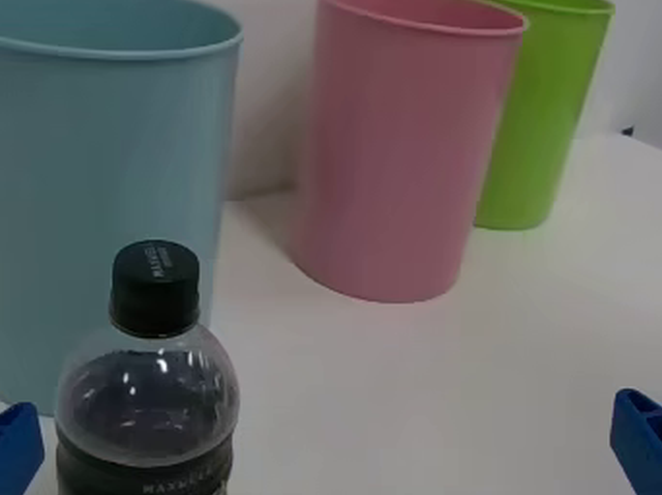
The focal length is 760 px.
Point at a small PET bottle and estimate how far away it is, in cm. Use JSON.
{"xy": [144, 490], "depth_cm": 26.7}
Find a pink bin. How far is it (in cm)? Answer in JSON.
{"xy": [401, 134], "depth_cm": 54.1}
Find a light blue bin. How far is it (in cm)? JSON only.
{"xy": [84, 173], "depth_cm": 37.1}
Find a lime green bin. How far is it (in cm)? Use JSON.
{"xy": [533, 95], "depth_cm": 68.4}
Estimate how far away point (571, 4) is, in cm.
78.7
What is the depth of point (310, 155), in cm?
60.1
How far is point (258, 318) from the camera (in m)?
0.56
